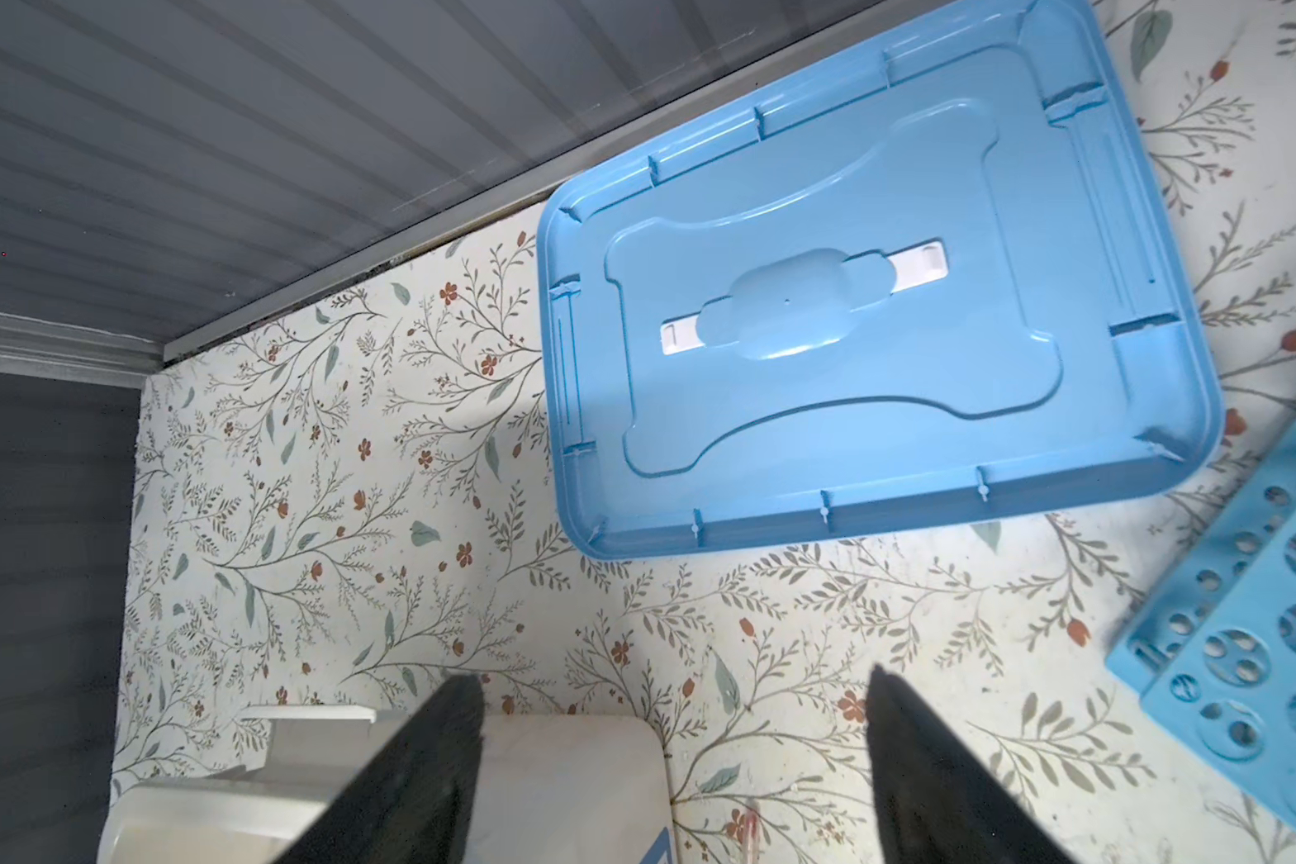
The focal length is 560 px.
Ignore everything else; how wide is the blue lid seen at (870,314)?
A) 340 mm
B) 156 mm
A
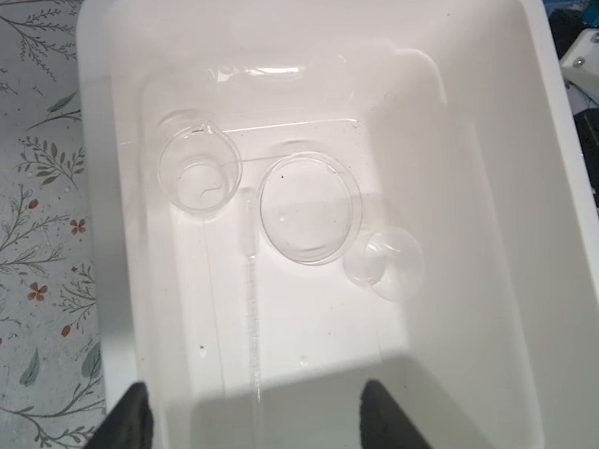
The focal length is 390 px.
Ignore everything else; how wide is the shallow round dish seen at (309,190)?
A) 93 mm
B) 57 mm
A
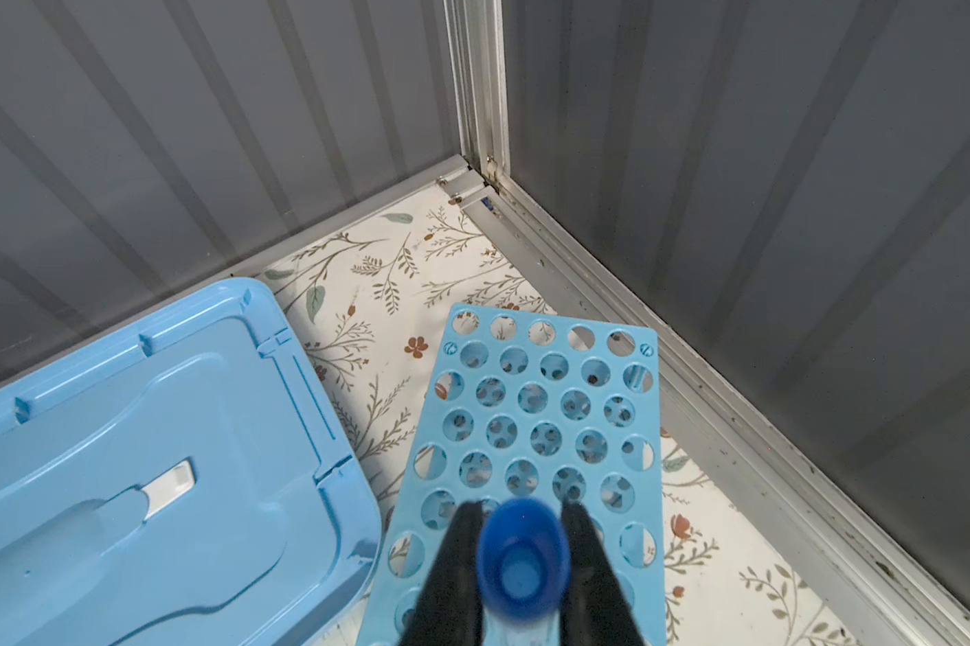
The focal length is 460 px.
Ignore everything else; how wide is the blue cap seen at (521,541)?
15 mm
